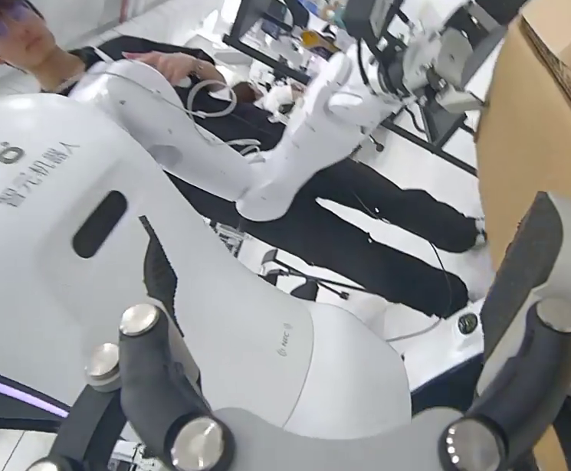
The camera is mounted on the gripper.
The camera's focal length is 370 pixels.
Estimate, in the real 3D scene, the distance from pixel 201,147 to pixel 11,383.
a. 9.9 inches
b. 15.3 inches
b. 15.3 inches

Checking: how far is pixel 214,299 from my camera right now?
a. 7.3 inches
b. 15.7 inches
b. 15.7 inches

Say which is nearer to the lens: pixel 11,383 or pixel 201,147.
a. pixel 11,383
b. pixel 201,147
a. pixel 11,383

depth from camera for pixel 96,314
a. 55.5 inches
b. 26.3 inches
c. 12.5 inches
c. 12.5 inches

Which one is more in the foreground, pixel 75,204 or pixel 431,136?
a. pixel 431,136
b. pixel 75,204
b. pixel 75,204

What's the depth to pixel 267,170?
a. 25.6 inches
b. 42.0 inches
c. 9.5 inches
d. 15.6 inches
a. 25.6 inches

I'd like to know the distance between pixel 431,136 and pixel 96,314.
a. 34.2 inches
b. 21.3 inches
a. 34.2 inches

